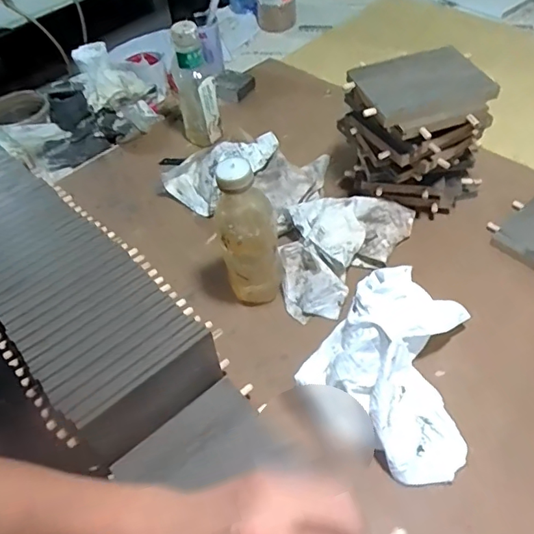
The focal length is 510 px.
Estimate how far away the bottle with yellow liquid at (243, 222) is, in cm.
61.4
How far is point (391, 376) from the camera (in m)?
0.520
